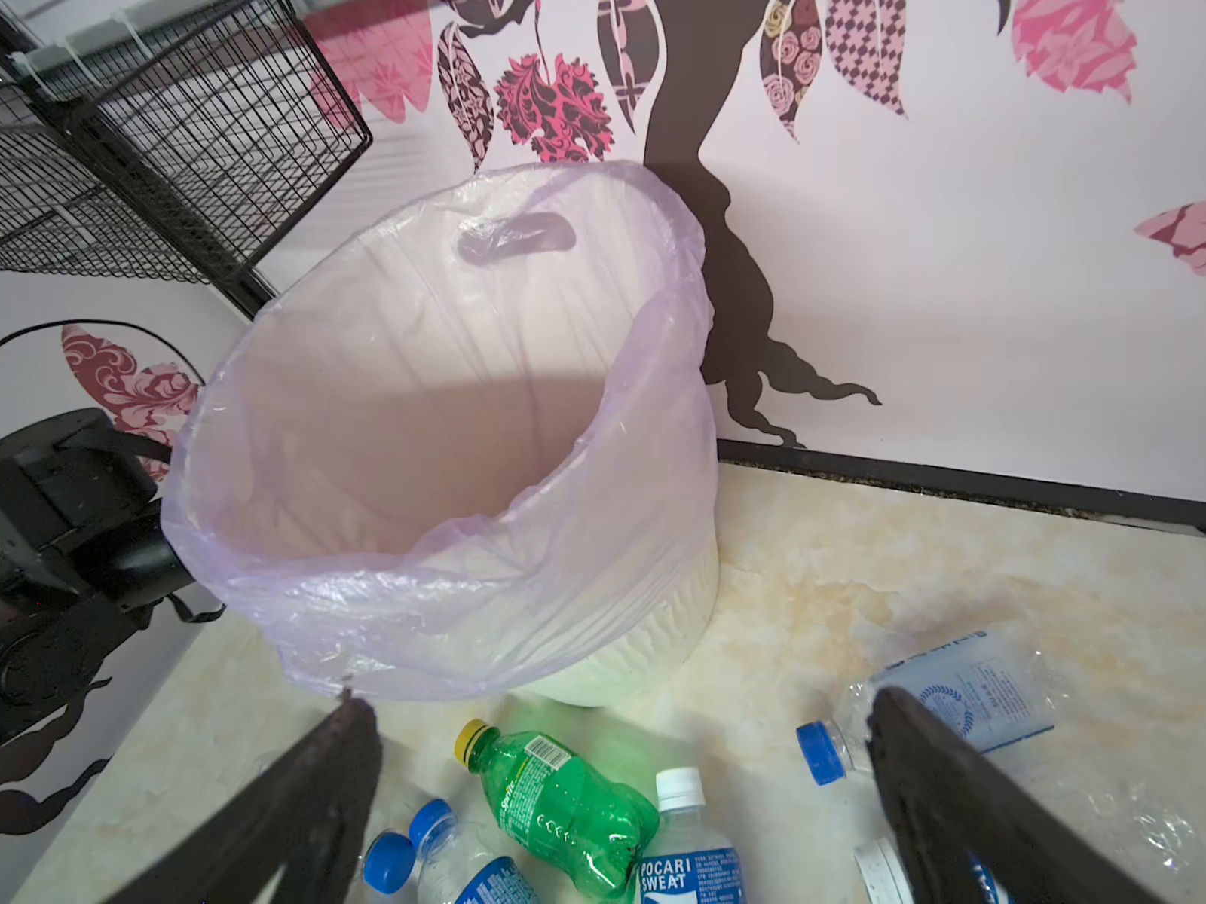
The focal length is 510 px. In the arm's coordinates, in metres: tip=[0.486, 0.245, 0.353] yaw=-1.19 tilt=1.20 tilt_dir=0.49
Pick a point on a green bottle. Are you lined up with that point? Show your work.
Green bottle: at (570, 806)
Where the gripper would land if lowered vertically: (753, 850)
Gap right in the picture ≈ -0.110 m
Gap up in the picture ≈ 0.021 m
Picture right, in the arm's axes = (cos(yaw), sin(yaw)) = (cos(-1.19), sin(-1.19)) = (0.372, -0.928)
Picture up, in the arm's axes = (-sin(yaw), cos(yaw)) = (0.928, 0.372)
Move = gap right × picture right + gap up × picture up = -0.110 × (0.372, -0.928) + 0.021 × (0.928, 0.372) = (-0.021, 0.110) m
Target = tip + move = (0.486, 0.245) + (-0.021, 0.110) = (0.465, 0.355) m
Distance to move = √((-0.021)² + 0.110²) = 0.112 m
Lined up (within 0.02 m)? 0.112 ≥ 0.02, so no
